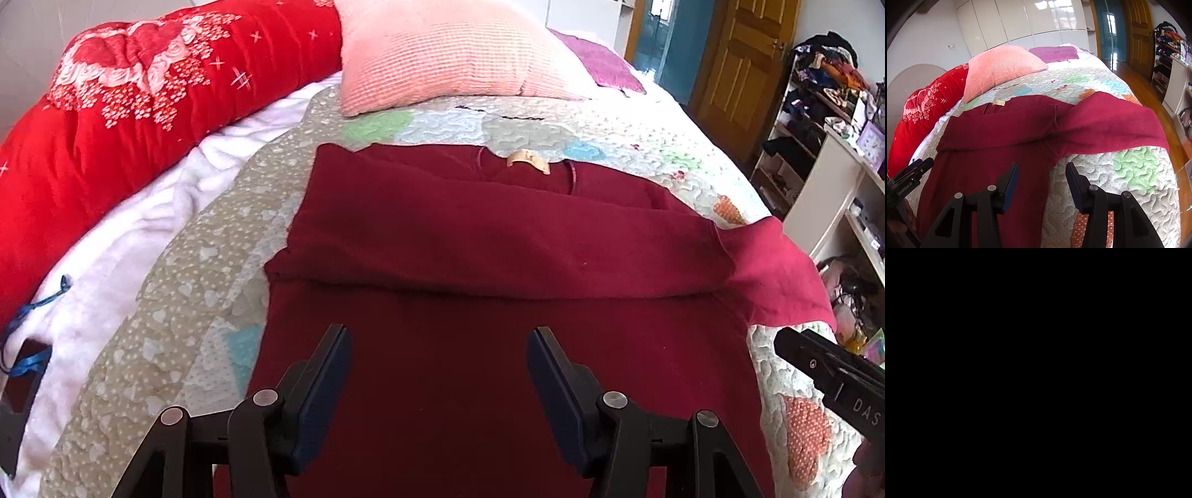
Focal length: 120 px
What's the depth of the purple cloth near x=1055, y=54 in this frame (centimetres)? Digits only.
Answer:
58.0
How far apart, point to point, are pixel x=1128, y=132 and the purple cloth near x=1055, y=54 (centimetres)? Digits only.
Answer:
63.7
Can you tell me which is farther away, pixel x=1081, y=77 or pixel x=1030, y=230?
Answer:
pixel x=1081, y=77
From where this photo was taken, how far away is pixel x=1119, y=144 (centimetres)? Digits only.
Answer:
15.7
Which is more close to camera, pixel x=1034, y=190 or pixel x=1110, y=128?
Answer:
pixel x=1034, y=190
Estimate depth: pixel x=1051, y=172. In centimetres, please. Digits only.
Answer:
17.4
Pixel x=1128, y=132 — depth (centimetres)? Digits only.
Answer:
16.5
